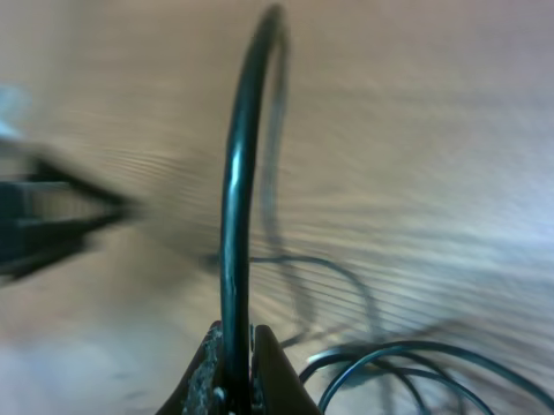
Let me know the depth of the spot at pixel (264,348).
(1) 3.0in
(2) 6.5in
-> 1
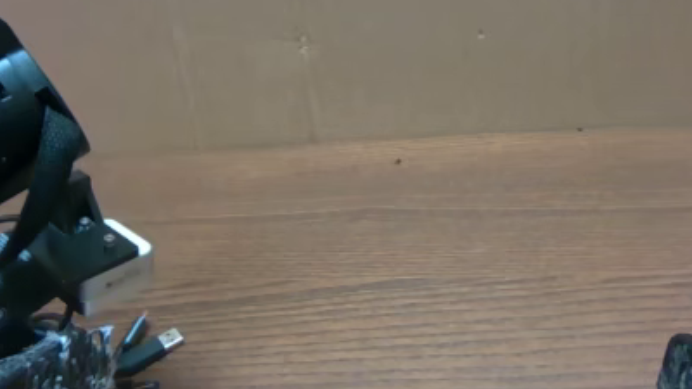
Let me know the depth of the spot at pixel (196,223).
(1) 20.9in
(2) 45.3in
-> 1
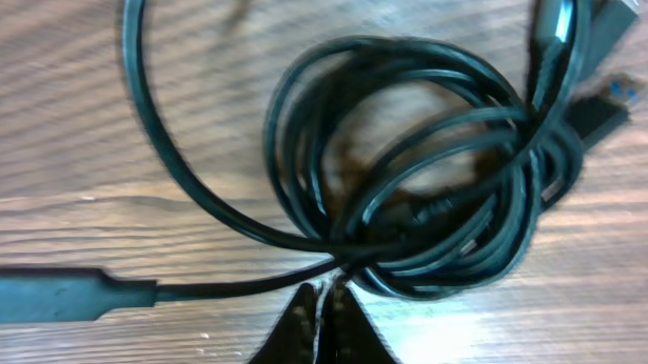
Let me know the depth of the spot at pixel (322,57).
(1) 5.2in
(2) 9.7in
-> 1
